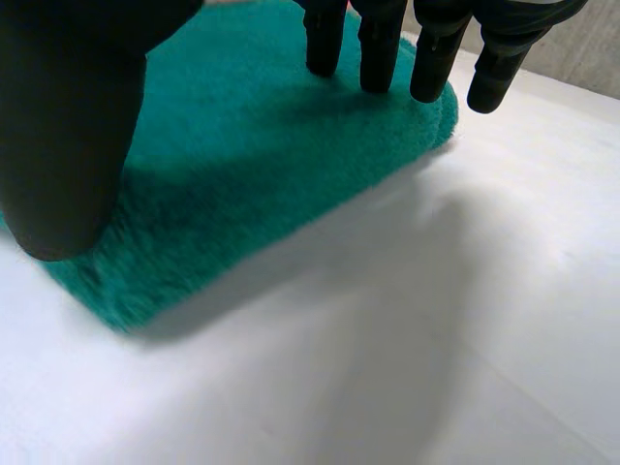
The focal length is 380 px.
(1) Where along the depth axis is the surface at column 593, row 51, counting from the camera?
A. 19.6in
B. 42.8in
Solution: A
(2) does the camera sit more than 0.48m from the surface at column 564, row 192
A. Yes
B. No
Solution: B
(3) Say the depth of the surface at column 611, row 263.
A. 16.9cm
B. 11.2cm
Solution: A
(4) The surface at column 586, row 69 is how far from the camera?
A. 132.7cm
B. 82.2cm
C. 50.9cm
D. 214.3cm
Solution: C
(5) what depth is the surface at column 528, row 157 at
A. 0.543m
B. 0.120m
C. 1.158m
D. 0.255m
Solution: D
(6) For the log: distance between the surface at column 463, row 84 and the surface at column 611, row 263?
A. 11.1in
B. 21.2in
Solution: A
